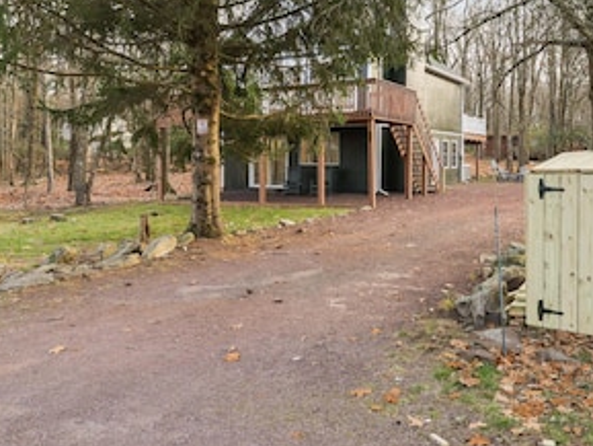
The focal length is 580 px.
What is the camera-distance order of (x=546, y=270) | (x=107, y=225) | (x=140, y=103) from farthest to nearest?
(x=107, y=225), (x=140, y=103), (x=546, y=270)

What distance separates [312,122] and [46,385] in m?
7.17

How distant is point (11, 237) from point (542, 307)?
10.4m

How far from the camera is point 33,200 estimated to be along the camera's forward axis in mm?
20872

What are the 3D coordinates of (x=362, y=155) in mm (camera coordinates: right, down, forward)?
(2242, -2255, 18768)

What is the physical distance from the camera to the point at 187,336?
5.44m

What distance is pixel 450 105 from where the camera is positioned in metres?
23.6

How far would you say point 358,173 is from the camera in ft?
62.6

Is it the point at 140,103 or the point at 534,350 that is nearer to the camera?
the point at 534,350

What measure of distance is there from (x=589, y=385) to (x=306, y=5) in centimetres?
649

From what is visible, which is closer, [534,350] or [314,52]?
[534,350]

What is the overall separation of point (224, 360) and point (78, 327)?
71.0 inches

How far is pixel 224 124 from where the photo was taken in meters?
11.1

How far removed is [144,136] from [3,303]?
219 inches

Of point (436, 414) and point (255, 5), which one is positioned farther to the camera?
point (255, 5)

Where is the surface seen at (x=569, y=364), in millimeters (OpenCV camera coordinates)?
(2104, 1079, 4293)

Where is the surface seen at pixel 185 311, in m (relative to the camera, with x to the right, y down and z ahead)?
(-1.09, 0.88, 6.26)

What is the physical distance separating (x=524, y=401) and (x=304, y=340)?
2032 millimetres

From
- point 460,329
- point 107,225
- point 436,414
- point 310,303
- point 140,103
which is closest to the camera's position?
point 436,414

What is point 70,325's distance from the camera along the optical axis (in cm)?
593

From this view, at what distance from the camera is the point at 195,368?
4.63m

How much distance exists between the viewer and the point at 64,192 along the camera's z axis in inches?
977

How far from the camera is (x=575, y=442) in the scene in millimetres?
3153
